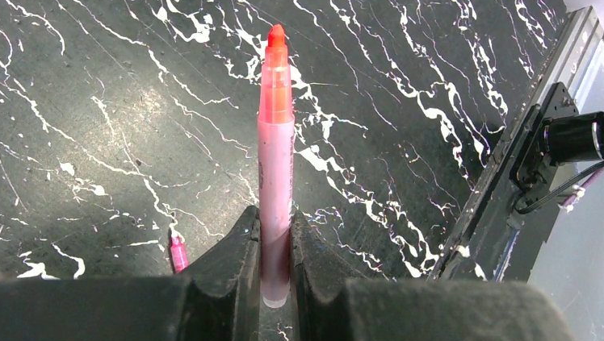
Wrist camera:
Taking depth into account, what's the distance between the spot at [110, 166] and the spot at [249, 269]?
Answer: Approx. 6.9 inches.
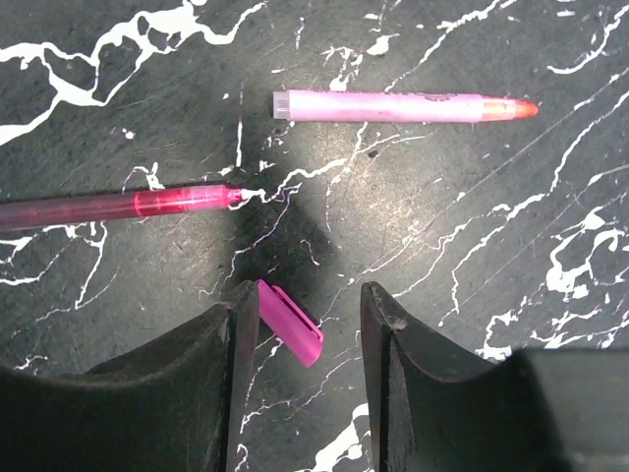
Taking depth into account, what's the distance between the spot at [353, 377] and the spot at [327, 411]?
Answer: Approx. 0.8 inches.
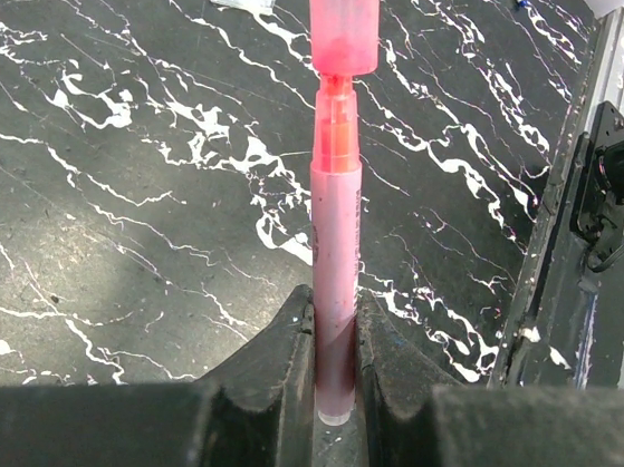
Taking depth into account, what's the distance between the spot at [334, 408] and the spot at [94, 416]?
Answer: Approx. 3.7 inches.
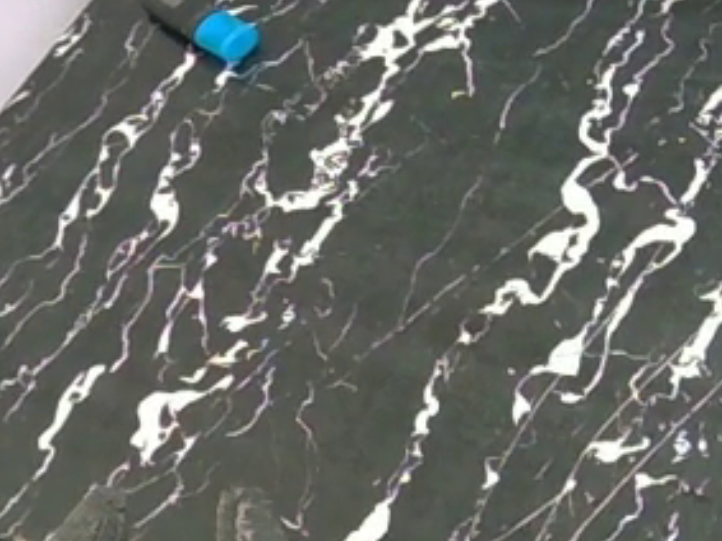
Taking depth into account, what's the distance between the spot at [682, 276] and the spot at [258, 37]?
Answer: Approx. 12.2 inches.
